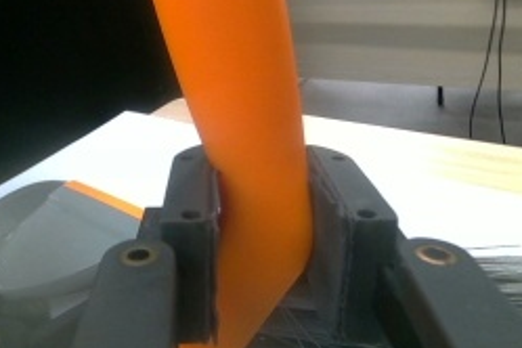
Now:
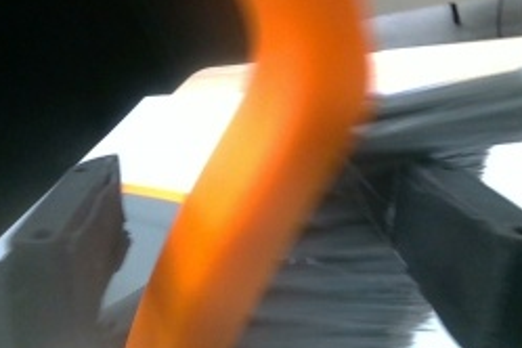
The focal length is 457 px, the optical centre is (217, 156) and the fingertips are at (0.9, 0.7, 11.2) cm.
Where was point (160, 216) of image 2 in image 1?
[107, 221]
